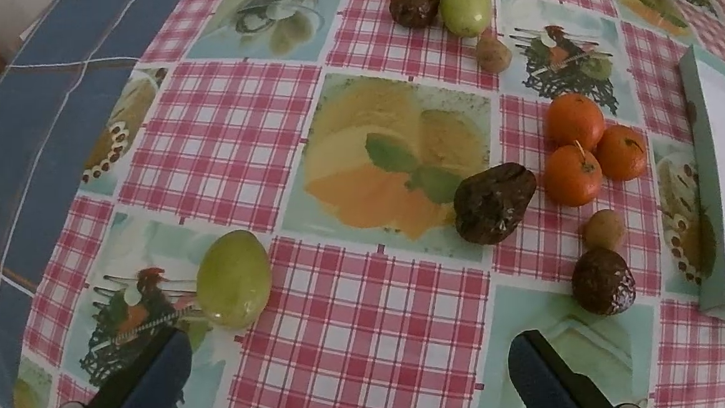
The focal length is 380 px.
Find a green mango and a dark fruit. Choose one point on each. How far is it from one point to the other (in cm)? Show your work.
Green mango: pixel (234, 279), depth ≈ 17.9 cm
Dark fruit: pixel (413, 5), depth ≈ 24.6 cm
Gap in the image plane ≈ 21.1 cm
Depth gap = 24.6 − 17.9 = 6.7 cm
Total distance = √(gap in the image plane² + depth gap²) = √(21.1² + 6.7²) = 22.1 cm
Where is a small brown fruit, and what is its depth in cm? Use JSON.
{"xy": [604, 230], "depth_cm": 18.2}
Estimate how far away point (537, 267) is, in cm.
19.9
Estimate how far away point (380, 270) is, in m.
0.207
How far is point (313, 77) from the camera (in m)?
0.257
